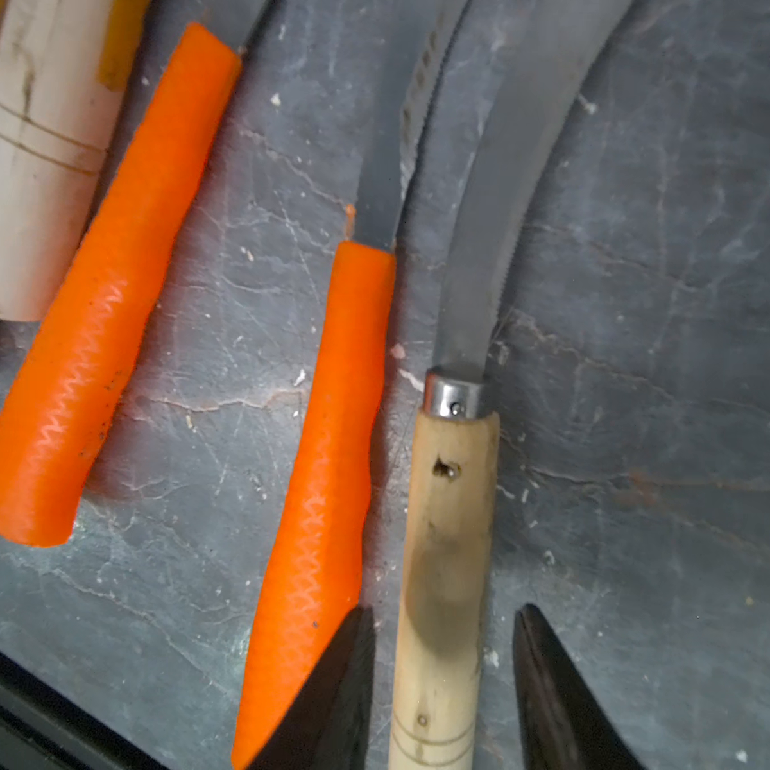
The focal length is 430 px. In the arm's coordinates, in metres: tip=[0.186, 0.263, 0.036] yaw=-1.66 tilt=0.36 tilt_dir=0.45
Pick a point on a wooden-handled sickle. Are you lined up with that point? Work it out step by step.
Wooden-handled sickle: at (449, 481)
Spot straight below the gripper: (454, 605)
Gap right in the image ≈ -0.001 m
Gap up in the image ≈ 0.029 m
Image right, in the arm's axes = (cos(yaw), sin(yaw)) = (cos(-1.66), sin(-1.66)) = (-0.089, -0.996)
Image up, in the arm's axes = (-sin(yaw), cos(yaw)) = (0.996, -0.089)
Move = gap right × image right + gap up × image up = -0.001 × (-0.089, -0.996) + 0.029 × (0.996, -0.089) = (0.029, -0.002) m
Goal = tip + move = (0.186, 0.263) + (0.029, -0.002) = (0.215, 0.261) m
Distance to move = √(0.029² + (-0.002)²) = 0.029 m
Lined up (within 0.02 m)? 0.029 ≥ 0.02, so no
